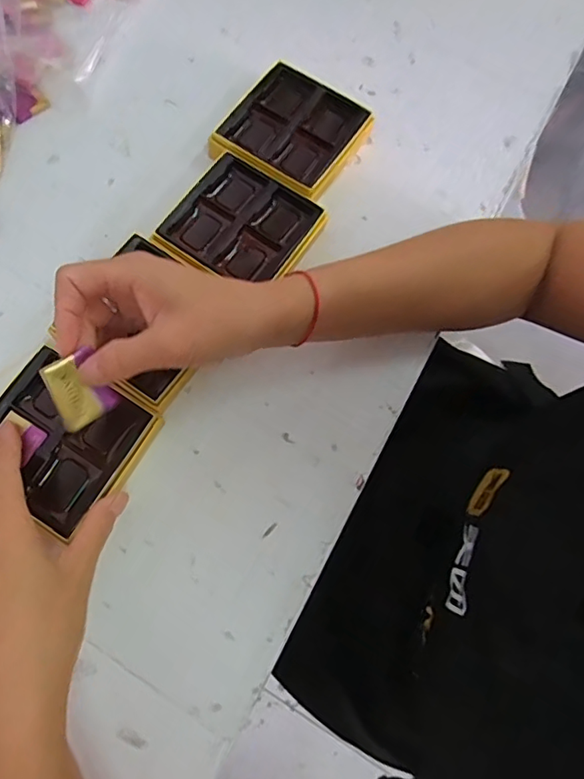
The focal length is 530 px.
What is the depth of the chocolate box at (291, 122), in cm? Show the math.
Edges: (237, 104), (345, 164)
True size ≈ 10.1 cm
Size in pixels = √((345 - 237)² + (164 - 104)²) = 124 px
Depth = focal length × true size / size in pixels = 530 × 10.1 / 124 = 43.2 cm
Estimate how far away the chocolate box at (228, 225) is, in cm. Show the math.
Edges: (185, 194), (298, 261)
True size ≈ 10.0 cm
Size in pixels = √((298 - 185)² + (261 - 194)²) = 131 px
Depth = focal length × true size / size in pixels = 530 × 10.0 / 131 = 40.5 cm
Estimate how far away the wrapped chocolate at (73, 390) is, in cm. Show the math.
Edges: (59, 359), (96, 420)
True size ≈ 4.0 cm
Size in pixels = √((96 - 59)² + (420 - 359)²) = 71 px
Depth = focal length × true size / size in pixels = 530 × 4.0 / 71 = 29.9 cm
